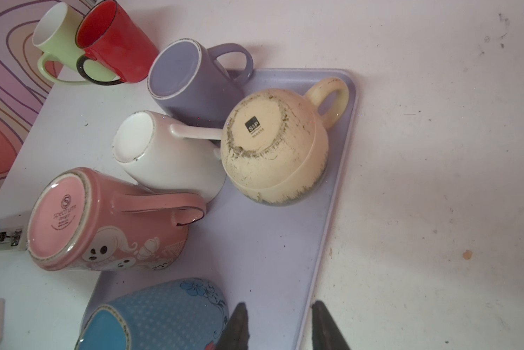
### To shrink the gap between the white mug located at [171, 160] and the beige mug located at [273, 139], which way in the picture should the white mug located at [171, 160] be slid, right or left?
right

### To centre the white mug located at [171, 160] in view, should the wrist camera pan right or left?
left

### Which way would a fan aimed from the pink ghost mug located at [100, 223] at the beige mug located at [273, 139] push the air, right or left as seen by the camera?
right

